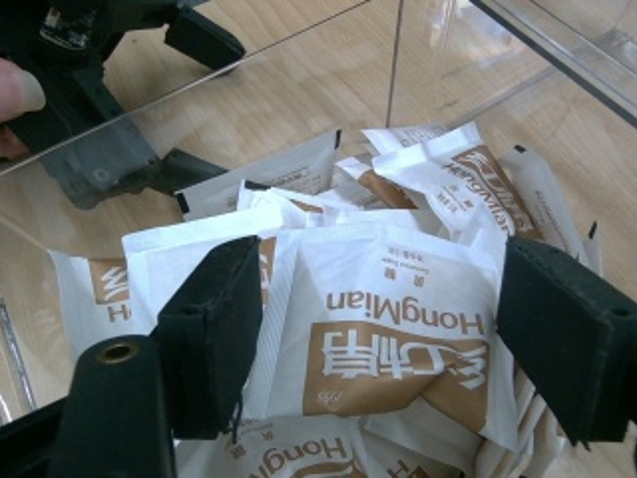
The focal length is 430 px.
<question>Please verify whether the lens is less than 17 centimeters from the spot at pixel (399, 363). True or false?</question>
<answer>true</answer>
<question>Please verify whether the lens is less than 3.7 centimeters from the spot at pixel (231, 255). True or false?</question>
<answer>false</answer>
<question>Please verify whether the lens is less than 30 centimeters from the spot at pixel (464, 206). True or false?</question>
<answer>true</answer>
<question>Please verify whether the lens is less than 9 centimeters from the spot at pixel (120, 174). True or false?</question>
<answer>false</answer>
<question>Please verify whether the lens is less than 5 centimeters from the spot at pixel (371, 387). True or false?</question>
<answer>false</answer>
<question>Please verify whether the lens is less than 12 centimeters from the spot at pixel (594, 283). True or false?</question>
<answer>true</answer>
